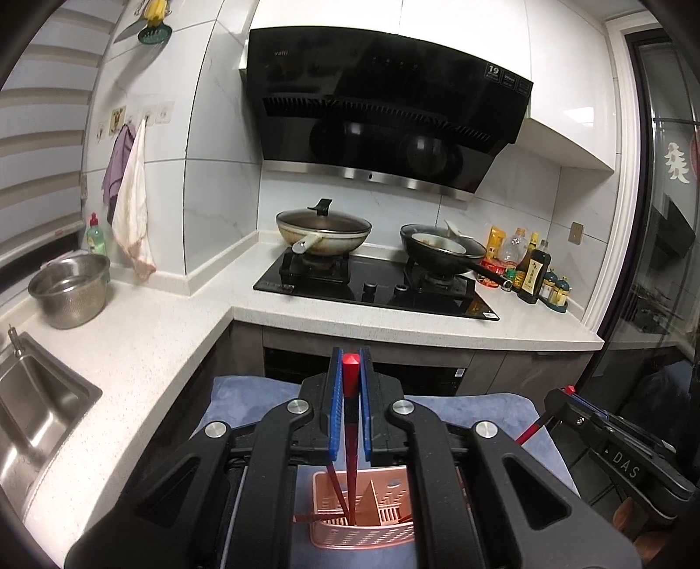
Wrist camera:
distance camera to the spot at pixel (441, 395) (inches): 30.3
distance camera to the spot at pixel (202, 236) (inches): 26.7
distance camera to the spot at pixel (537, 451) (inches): 14.3
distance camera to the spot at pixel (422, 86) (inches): 24.3
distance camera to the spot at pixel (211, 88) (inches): 19.4
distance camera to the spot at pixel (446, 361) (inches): 27.8
